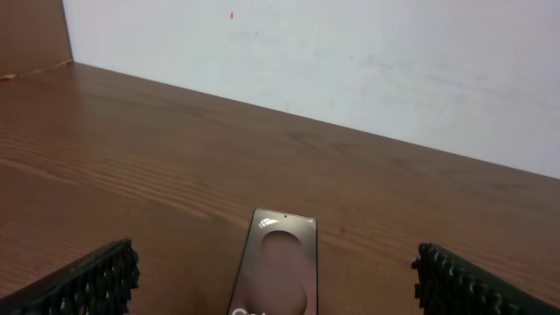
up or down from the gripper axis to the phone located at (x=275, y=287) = down
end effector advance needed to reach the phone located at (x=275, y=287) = 11 cm
